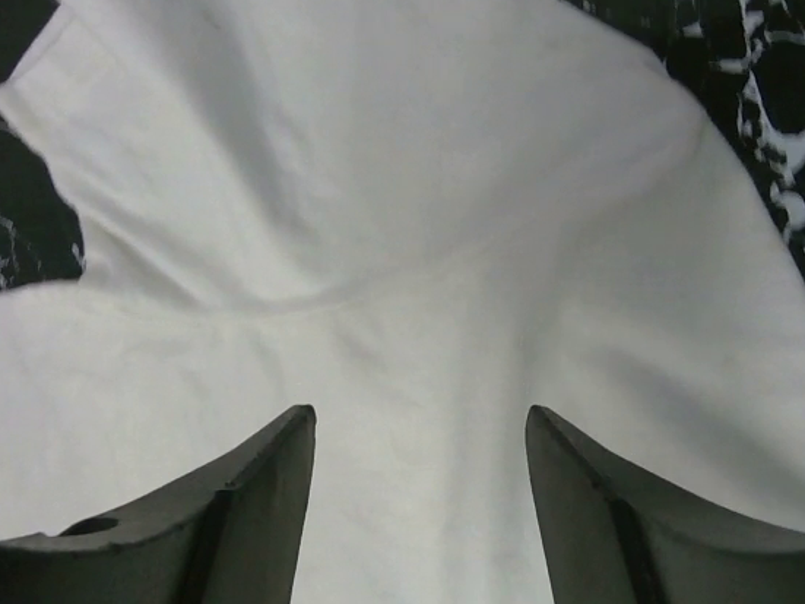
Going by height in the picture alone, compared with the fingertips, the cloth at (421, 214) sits higher.
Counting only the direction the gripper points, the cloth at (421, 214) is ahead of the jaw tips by 2.9 in.
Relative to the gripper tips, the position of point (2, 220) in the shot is higher.
